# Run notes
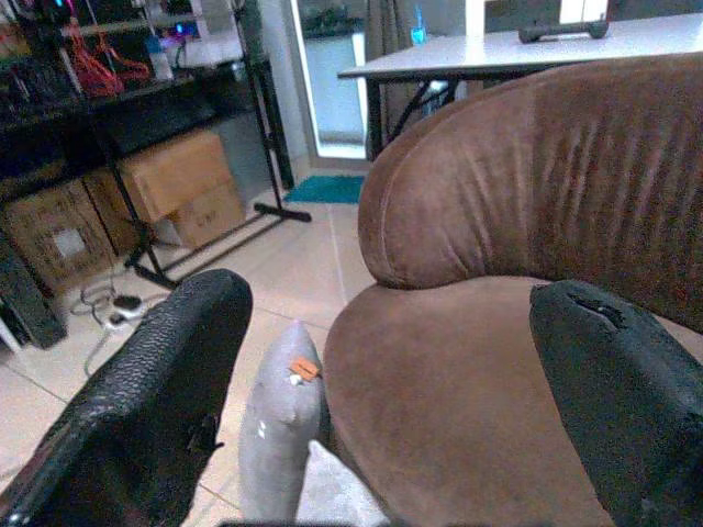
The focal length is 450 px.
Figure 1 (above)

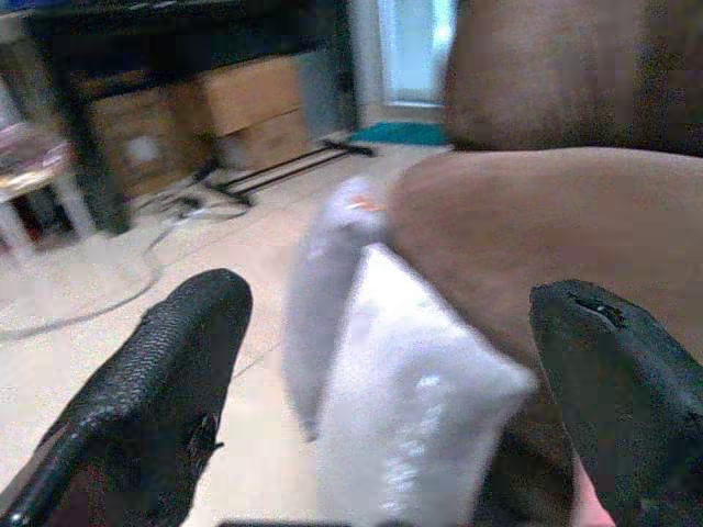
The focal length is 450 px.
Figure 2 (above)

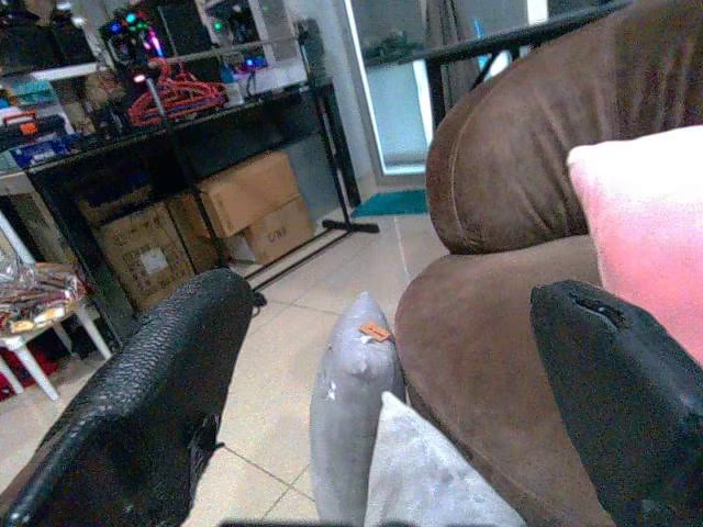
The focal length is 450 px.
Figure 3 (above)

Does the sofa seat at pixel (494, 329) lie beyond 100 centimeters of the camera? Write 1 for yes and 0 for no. 0
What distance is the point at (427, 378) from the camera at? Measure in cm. 57.1
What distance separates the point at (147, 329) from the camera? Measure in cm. 7.0
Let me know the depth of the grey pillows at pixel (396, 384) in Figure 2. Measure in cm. 40.2
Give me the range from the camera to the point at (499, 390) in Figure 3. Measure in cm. 48.7
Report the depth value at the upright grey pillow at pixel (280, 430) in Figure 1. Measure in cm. 66.4
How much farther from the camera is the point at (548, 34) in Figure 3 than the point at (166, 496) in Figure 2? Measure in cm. 86.2
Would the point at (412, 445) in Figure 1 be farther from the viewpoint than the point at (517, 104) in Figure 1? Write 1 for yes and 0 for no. 0
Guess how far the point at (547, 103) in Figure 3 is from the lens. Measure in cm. 74.8
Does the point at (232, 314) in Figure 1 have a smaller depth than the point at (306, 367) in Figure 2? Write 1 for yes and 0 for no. 1
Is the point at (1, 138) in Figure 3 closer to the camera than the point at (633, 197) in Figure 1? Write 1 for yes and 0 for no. 0
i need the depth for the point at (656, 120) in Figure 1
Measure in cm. 68.1
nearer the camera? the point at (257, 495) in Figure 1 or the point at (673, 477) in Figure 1 point at (673, 477) in Figure 1
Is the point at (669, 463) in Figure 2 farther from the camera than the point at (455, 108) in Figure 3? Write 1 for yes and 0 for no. 0
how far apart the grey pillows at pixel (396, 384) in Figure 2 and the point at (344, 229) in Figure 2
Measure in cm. 27.2
